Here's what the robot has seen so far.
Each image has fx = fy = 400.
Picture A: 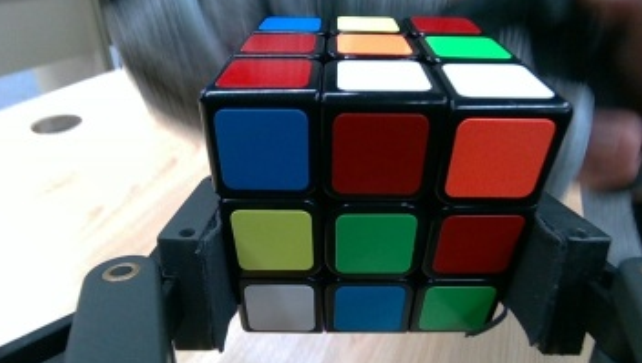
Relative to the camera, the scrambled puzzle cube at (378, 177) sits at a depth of 3.0 inches.
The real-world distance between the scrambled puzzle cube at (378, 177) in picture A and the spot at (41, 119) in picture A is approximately 19.0 inches.
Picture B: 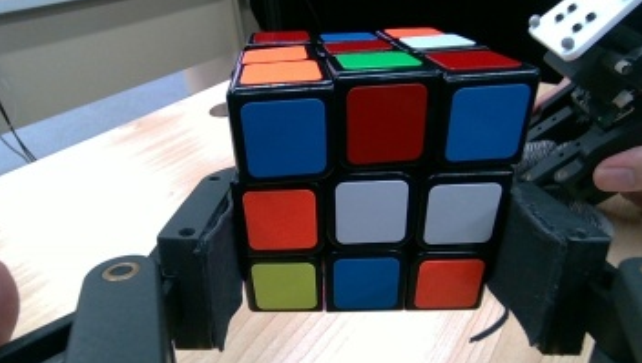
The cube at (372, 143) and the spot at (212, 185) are 1.6 inches apart.
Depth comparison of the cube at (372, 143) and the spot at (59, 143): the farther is the spot at (59, 143).
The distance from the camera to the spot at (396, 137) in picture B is 3.2 inches.
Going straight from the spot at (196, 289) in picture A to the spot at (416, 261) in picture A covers 1.8 inches.
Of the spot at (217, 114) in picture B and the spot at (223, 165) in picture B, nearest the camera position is the spot at (223, 165) in picture B.
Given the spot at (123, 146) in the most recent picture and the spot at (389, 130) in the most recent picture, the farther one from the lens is the spot at (123, 146) in the most recent picture.
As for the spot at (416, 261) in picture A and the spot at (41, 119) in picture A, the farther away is the spot at (41, 119) in picture A.
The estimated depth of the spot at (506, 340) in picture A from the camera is 8.9 inches.
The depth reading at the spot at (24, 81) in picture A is 61.9 inches.
